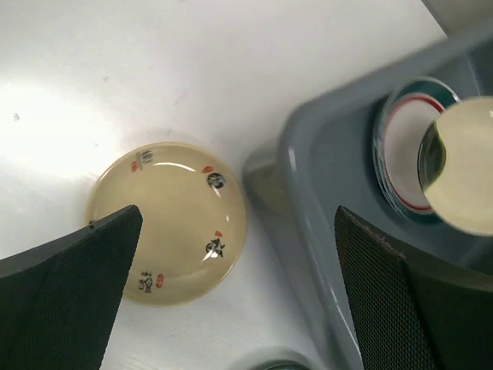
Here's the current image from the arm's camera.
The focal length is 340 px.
Prompt: Question for the scene: gripper goes 5cm ahead in its facing direction — is the beige plate near column 187, row 196 still beyond it? (Y/N)
Response: Y

Prompt: So is the beige plate near column 187, row 196 left of the fingers, or right of them?
Response: To grasp the beige plate near column 187, row 196, the jaws have to slide left.

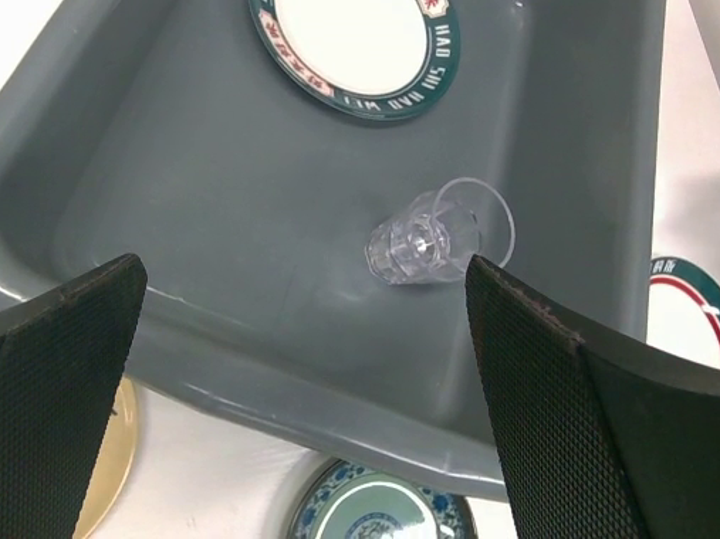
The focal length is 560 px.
Prompt: So is the beige plate near column 120, row 440 left of the fingers, or right of them?
Response: To grasp the beige plate near column 120, row 440, the jaws have to slide left.

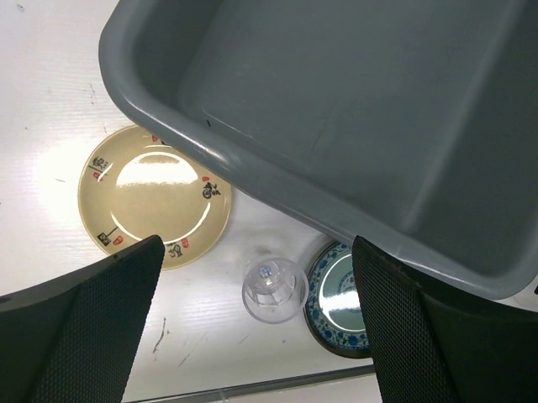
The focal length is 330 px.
Prompt: So is the beige plate near column 140, row 189 left of the fingers, or right of them?
Response: To grasp the beige plate near column 140, row 189, the jaws have to slide left.

